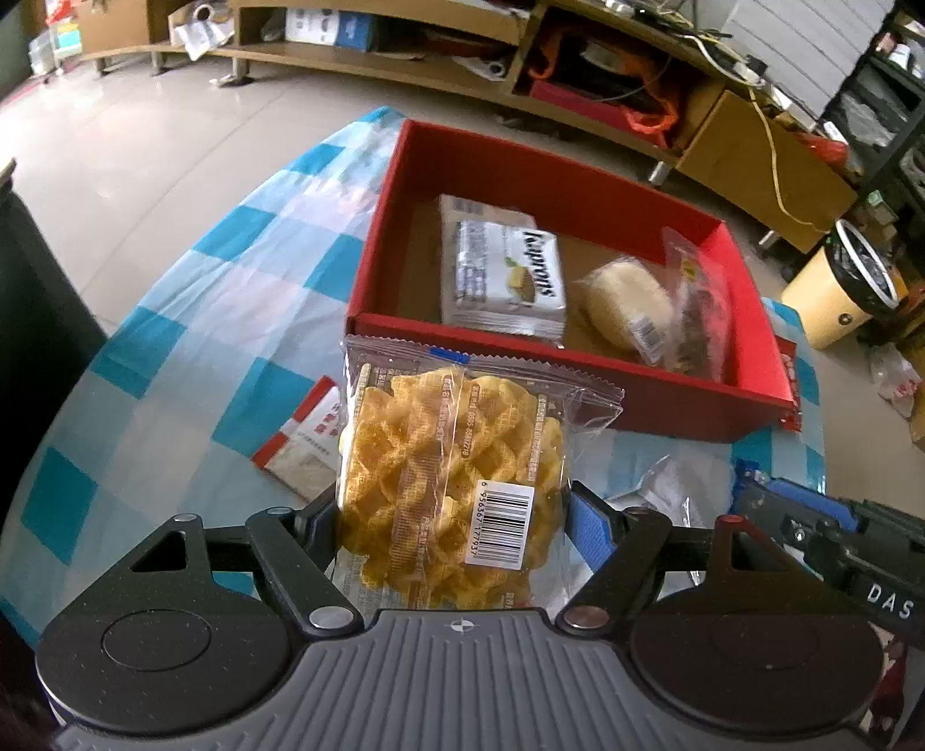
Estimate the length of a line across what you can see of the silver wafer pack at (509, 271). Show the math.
Real size ≈ 7.0 cm
Edge pixels: (442, 259), (563, 281)
Apparent size = √((563 − 442)² + (281 − 259)²) = 123 px
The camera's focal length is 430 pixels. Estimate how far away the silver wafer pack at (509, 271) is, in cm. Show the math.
Depth = focal length × real size ÷ apparent size = 430 × 7.0 ÷ 123 = 24.5 cm
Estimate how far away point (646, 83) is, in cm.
69.4
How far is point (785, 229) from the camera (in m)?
0.784
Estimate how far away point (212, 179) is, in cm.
66.0
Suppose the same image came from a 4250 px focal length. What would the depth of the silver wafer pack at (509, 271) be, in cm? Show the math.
Depth = focal length × real size ÷ apparent size = 4250 × 7.0 ÷ 123 = 241.9 cm
